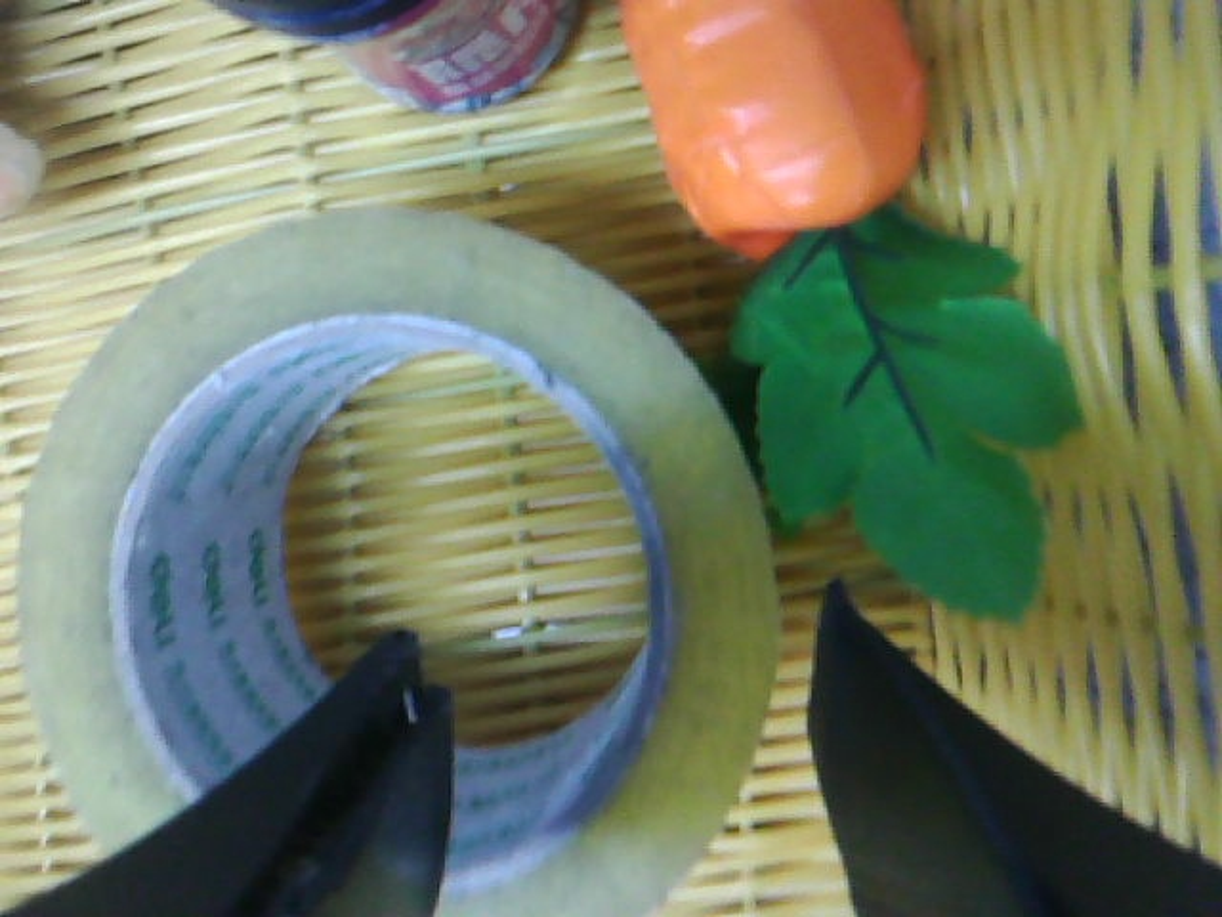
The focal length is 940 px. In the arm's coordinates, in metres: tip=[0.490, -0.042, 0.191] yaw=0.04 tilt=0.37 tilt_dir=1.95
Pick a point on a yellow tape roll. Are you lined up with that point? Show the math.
Yellow tape roll: at (180, 434)
Going straight down, the gripper lands at: (641, 664)
Error right in the image ≈ -0.066 m
Error up in the image ≈ 0.034 m
Image right, in the arm's axes = (cos(yaw), sin(yaw)) = (cos(0.04), sin(0.04)) = (0.999, 0.040)
Image up, in the arm's axes = (-sin(yaw), cos(yaw)) = (-0.040, 0.999)
Move = error right × image right + error up × image up = -0.066 × (0.999, 0.040) + 0.034 × (-0.040, 0.999) = (-0.067, 0.031) m
Goal = tip + move = (0.490, -0.042) + (-0.067, 0.031) = (0.423, -0.011) m
Distance to move = √((-0.067)² + 0.031²) = 0.074 m
Lined up (within 0.02 m)? 0.074 ≥ 0.02, so no
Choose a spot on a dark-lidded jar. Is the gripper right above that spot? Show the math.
Dark-lidded jar: at (440, 56)
Going straight down, the gripper lands at: (641, 664)
Error right in the image ≈ -0.029 m
Error up in the image ≈ 0.089 m
Image right, in the arm's axes = (cos(yaw), sin(yaw)) = (cos(0.04), sin(0.04)) = (0.999, 0.040)
Image up, in the arm's axes = (-sin(yaw), cos(yaw)) = (-0.040, 0.999)
Move = error right × image right + error up × image up = -0.029 × (0.999, 0.040) + 0.089 × (-0.040, 0.999) = (-0.033, 0.088) m
Goal = tip + move = (0.490, -0.042) + (-0.033, 0.088) = (0.457, 0.046) m
Distance to move = √((-0.033)² + 0.088²) = 0.094 m
Lined up (within 0.02 m)? 0.094 ≥ 0.02, so no
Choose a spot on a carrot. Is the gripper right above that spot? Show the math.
Carrot: at (787, 104)
Going straight down, the gripper lands at: (641, 664)
Error right in the image ≈ 0.022 m
Error up in the image ≈ 0.079 m
Image right, in the arm's axes = (cos(yaw), sin(yaw)) = (cos(0.04), sin(0.04)) = (0.999, 0.040)
Image up, in the arm's axes = (-sin(yaw), cos(yaw)) = (-0.040, 0.999)
Move = error right × image right + error up × image up = 0.022 × (0.999, 0.040) + 0.079 × (-0.040, 0.999) = (0.019, 0.080) m
Goal = tip + move = (0.490, -0.042) + (0.019, 0.080) = (0.509, 0.038) m
Distance to move = √(0.019² + 0.080²) = 0.082 m
Lined up (within 0.02 m)? 0.082 ≥ 0.02, so no
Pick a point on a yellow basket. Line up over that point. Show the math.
Yellow basket: at (193, 128)
Going straight down, the gripper lands at: (641, 664)
Error right in the image ≈ -0.090 m
Error up in the image ≈ 0.093 m
Image right, in the arm's axes = (cos(yaw), sin(yaw)) = (cos(0.04), sin(0.04)) = (0.999, 0.040)
Image up, in the arm's axes = (-sin(yaw), cos(yaw)) = (-0.040, 0.999)
Move = error right × image right + error up × image up = -0.090 × (0.999, 0.040) + 0.093 × (-0.040, 0.999) = (-0.094, 0.089) m
Goal = tip + move = (0.490, -0.042) + (-0.094, 0.089) = (0.396, 0.047) m
Distance to move = √((-0.094)² + 0.089²) = 0.129 m
Lined up before moving (within 0.02 m)? 0.129 ≥ 0.02, so no
